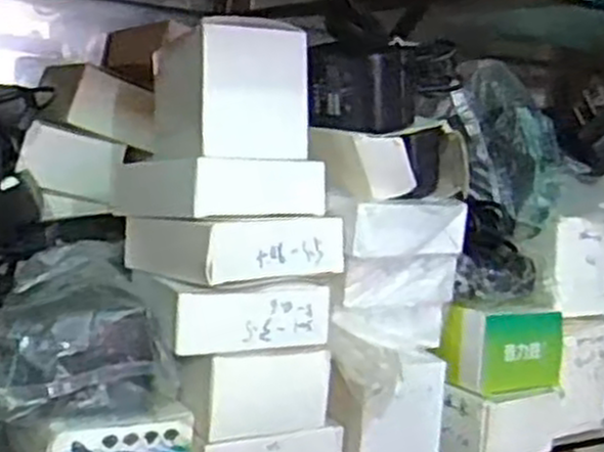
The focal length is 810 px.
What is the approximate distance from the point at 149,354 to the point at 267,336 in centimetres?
5.6

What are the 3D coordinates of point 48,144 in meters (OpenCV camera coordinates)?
(-0.164, -0.053, 0.530)

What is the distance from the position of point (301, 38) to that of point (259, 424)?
0.654ft

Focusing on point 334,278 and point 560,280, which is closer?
point 334,278

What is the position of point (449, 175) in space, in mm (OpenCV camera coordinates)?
(86, -30, 469)

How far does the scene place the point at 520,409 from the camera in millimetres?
472

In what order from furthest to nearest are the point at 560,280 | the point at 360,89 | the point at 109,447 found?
1. the point at 560,280
2. the point at 360,89
3. the point at 109,447

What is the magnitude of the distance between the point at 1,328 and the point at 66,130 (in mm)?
189

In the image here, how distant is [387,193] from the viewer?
43.0 centimetres

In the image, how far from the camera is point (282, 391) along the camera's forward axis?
1.371ft

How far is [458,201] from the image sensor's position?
455 mm

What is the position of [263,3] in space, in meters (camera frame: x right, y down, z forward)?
(-0.031, -0.182, 0.651)

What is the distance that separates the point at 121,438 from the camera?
15.30 inches

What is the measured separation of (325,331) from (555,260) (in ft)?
0.594

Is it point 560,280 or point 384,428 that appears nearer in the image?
point 384,428

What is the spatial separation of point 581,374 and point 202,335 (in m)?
0.260

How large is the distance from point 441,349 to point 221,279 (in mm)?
162

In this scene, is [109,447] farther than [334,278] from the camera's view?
No

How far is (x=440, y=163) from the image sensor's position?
0.469 metres

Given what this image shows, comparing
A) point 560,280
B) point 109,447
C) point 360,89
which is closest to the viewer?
point 109,447

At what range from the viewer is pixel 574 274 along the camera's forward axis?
0.520 metres

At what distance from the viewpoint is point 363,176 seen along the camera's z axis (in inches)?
16.95

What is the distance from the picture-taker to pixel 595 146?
0.572 meters
